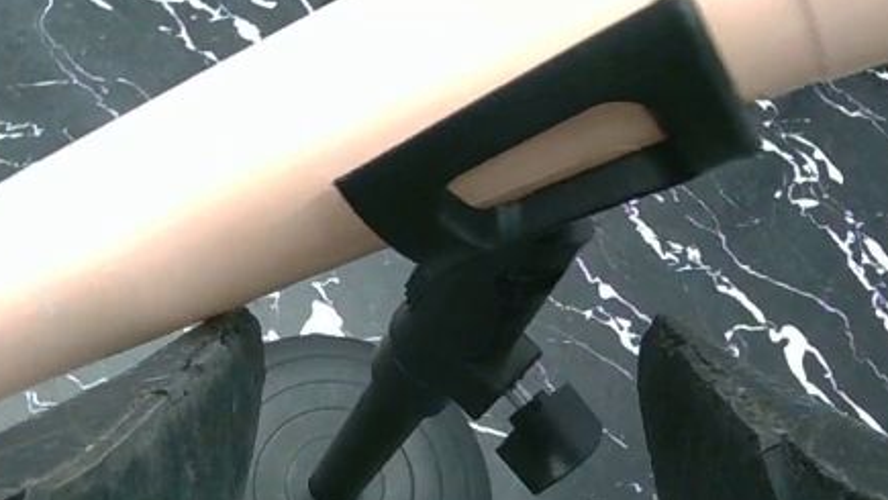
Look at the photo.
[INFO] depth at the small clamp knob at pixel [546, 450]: 17 centimeters
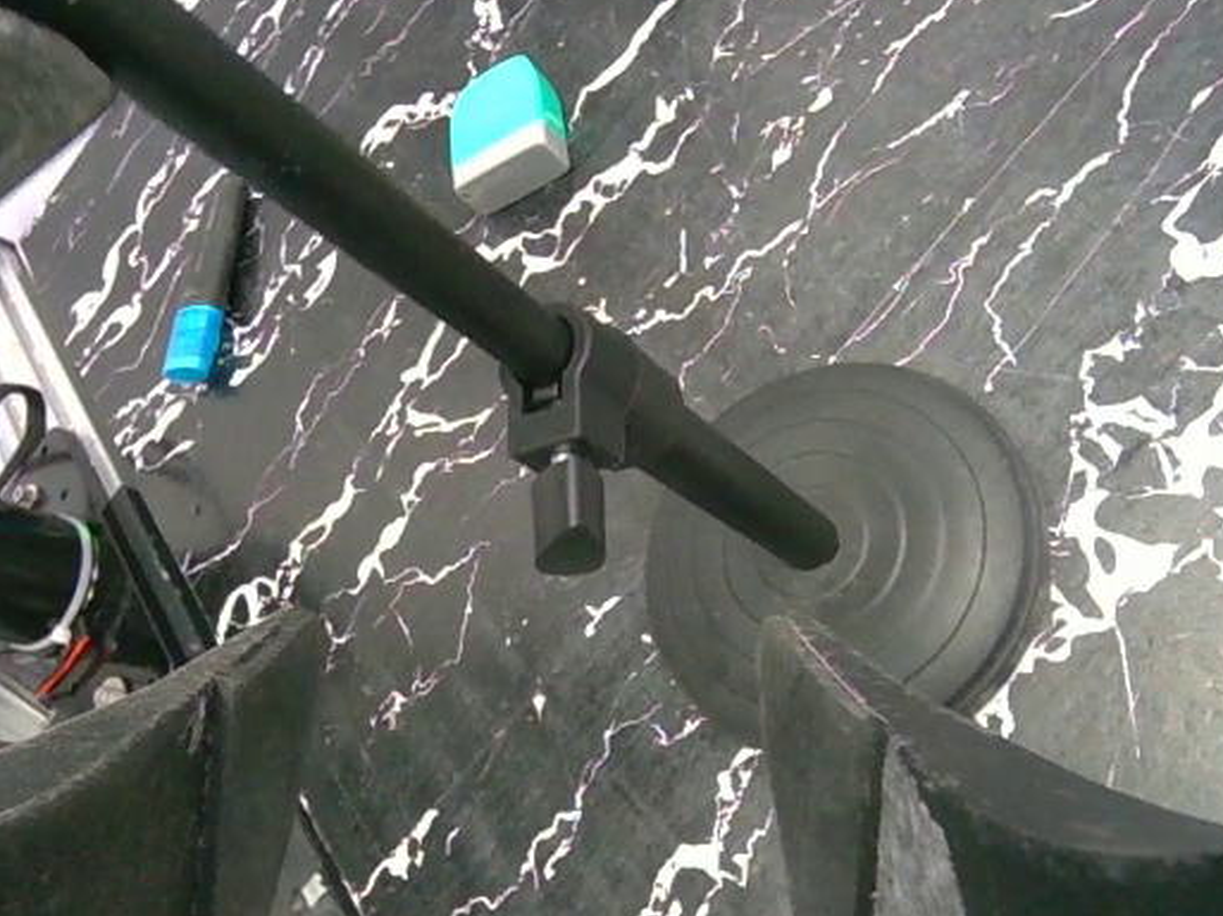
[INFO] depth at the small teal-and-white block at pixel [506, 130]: 39 centimeters
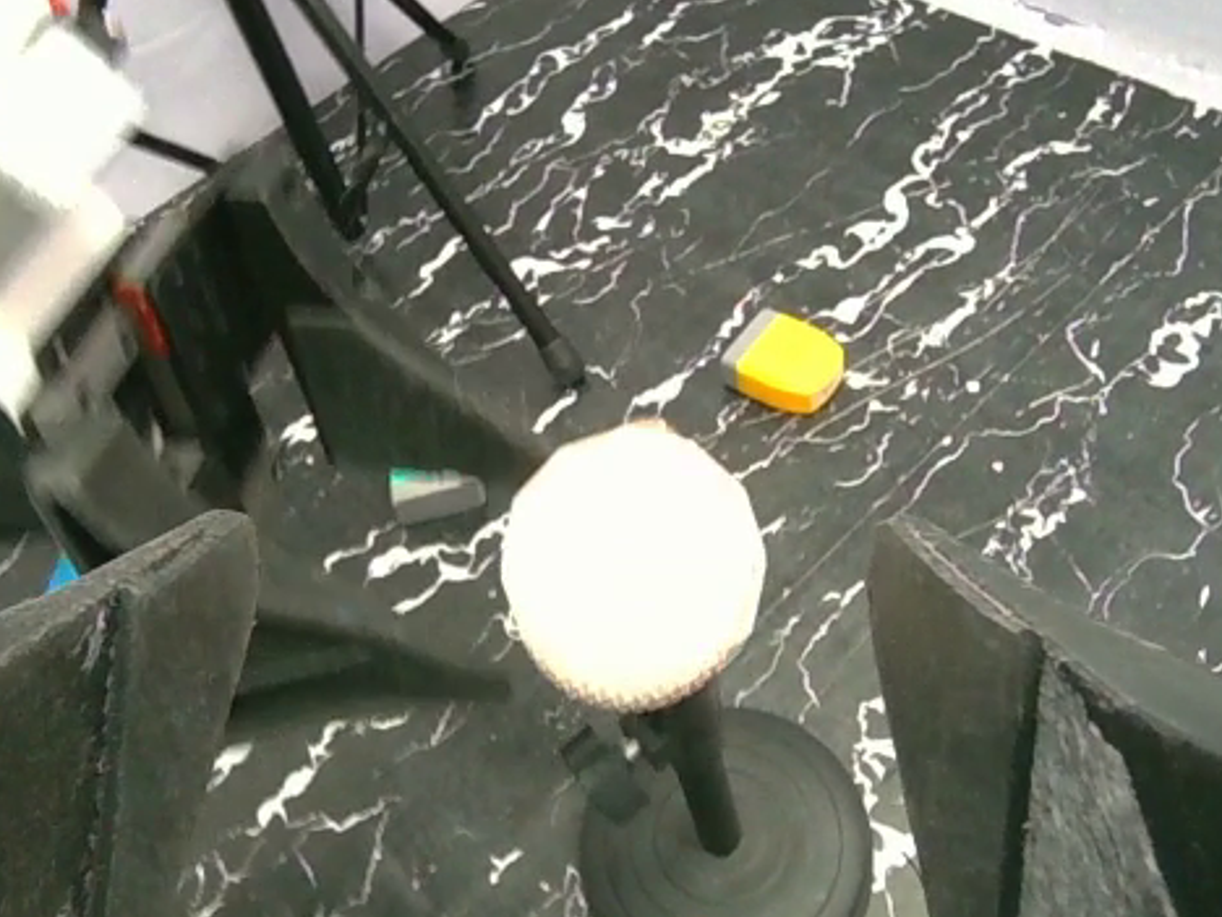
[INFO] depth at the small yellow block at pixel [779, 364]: 56 centimeters
